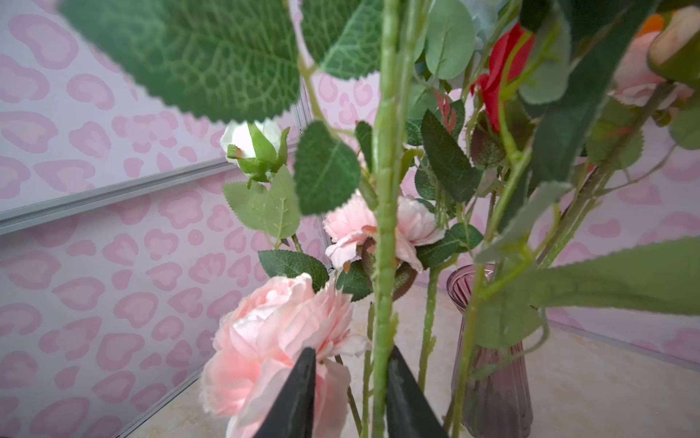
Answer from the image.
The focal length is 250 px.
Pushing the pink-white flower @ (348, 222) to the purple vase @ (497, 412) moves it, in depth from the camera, farther
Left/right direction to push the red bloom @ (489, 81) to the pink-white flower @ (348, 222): left.
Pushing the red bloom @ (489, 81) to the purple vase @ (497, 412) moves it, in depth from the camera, farther
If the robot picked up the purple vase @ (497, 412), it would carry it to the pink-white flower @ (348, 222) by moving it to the left in the frame.
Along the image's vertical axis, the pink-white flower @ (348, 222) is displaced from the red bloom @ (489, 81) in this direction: down.
